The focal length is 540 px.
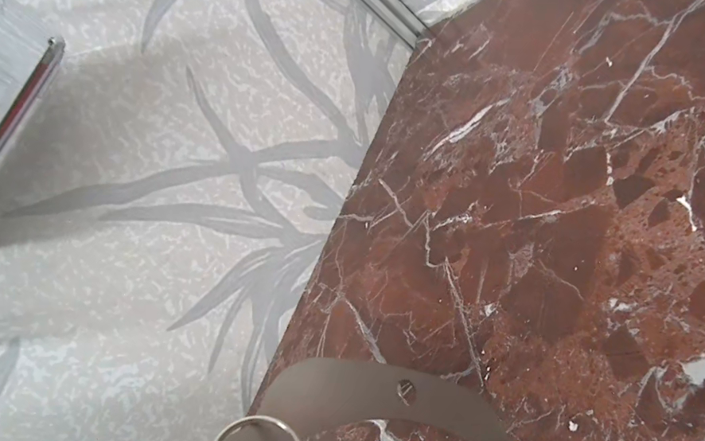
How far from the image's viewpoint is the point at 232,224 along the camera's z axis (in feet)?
2.531

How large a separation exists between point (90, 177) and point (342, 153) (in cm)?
31.3

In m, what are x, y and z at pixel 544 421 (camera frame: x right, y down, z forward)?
(0.114, 0.112, 0.294)

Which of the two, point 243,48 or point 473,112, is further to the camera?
point 243,48

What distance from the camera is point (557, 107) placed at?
0.440 meters

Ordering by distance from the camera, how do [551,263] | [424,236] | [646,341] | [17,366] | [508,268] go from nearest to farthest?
[646,341]
[551,263]
[508,268]
[424,236]
[17,366]

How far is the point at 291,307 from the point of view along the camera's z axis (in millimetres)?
796

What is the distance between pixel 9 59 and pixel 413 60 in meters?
0.441

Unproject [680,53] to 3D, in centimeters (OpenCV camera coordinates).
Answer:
(22.3, -10.7, 34.9)

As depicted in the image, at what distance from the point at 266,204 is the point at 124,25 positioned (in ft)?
0.791

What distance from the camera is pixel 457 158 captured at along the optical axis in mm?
541

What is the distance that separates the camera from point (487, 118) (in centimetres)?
53.0

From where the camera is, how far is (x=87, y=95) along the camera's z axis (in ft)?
2.338

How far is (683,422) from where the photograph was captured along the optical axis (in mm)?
223

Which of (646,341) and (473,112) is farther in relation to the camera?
(473,112)

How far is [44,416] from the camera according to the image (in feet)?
2.229

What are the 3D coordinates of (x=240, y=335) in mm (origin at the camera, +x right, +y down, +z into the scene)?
(-146, 152, 768)

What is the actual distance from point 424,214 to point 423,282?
84mm

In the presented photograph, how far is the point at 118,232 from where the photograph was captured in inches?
28.28

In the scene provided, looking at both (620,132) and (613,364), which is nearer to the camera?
(613,364)

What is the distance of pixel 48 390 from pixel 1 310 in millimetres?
96

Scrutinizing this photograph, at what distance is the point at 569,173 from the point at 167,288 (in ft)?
1.751

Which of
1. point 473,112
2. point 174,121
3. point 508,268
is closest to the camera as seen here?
point 508,268
